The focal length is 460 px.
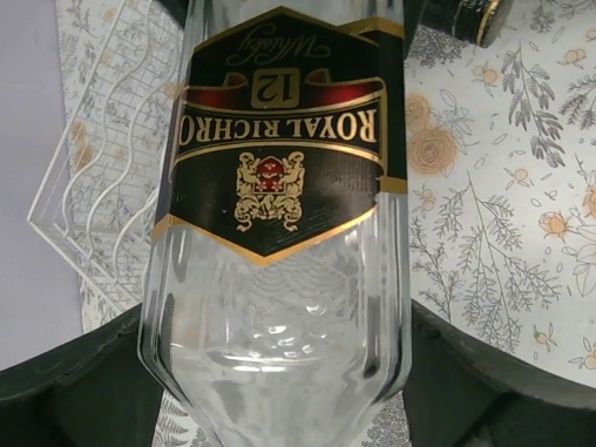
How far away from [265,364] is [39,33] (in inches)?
27.57

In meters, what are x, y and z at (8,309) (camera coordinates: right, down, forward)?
(-0.331, 0.098, 0.507)

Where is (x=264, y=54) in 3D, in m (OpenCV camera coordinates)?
(-0.009, -0.045, 0.124)

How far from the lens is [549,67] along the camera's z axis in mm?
379

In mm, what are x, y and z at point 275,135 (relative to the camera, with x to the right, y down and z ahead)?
(-6, -22, 118)

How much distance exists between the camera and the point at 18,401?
0.063 meters

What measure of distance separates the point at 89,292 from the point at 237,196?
21.47 inches

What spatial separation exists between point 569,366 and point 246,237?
343 millimetres

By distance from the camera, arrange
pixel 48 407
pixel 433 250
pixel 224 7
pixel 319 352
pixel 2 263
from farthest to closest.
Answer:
1. pixel 2 263
2. pixel 433 250
3. pixel 224 7
4. pixel 319 352
5. pixel 48 407

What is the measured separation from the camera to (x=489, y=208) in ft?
1.271

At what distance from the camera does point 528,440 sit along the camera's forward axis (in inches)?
2.54

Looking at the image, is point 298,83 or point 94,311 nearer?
point 298,83

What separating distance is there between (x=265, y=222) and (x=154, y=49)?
537mm

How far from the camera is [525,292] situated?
0.368 metres

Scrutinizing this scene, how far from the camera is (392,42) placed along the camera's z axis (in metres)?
0.128

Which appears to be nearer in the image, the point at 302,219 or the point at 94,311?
the point at 302,219

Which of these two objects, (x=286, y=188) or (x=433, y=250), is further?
(x=433, y=250)

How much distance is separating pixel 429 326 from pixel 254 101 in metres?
0.073

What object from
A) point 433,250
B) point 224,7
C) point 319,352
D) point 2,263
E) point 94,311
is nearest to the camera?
point 319,352

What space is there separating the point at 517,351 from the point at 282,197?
0.330m

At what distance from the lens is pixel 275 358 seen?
0.342ft

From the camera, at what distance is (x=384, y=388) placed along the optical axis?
10.9cm

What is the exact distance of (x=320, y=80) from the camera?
0.398 ft
